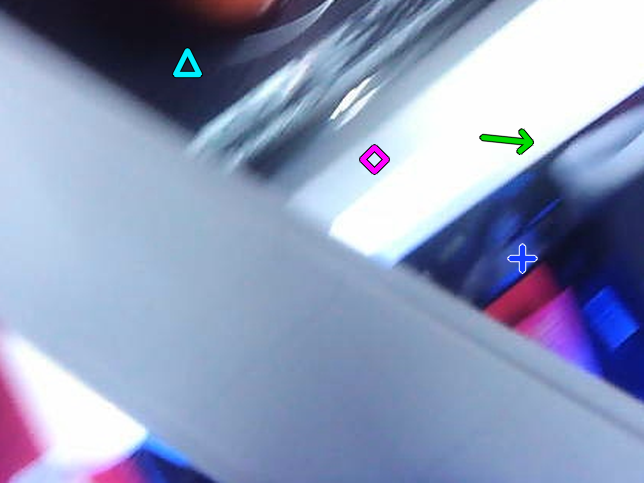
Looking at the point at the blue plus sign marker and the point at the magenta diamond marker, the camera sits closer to the point at the magenta diamond marker.
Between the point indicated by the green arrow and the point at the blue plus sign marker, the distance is 0.275 meters.
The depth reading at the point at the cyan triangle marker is 0.375 meters.
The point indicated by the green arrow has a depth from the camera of 0.411 meters.
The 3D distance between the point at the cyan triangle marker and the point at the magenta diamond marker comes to 0.114 meters.
